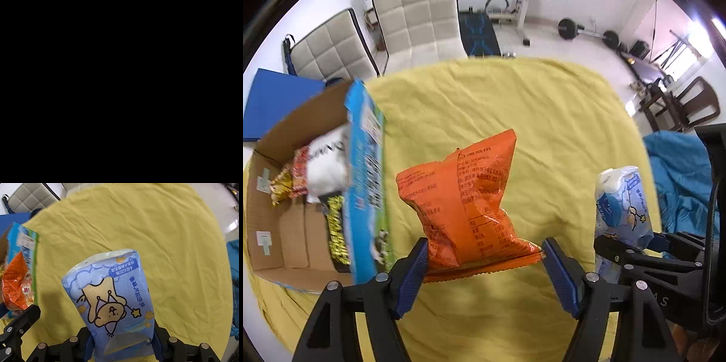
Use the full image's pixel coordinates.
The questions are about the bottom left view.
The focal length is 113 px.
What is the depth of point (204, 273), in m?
0.171
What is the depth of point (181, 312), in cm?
18.2
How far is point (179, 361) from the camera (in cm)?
5.1
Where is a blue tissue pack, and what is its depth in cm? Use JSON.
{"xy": [113, 304], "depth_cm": 7.8}
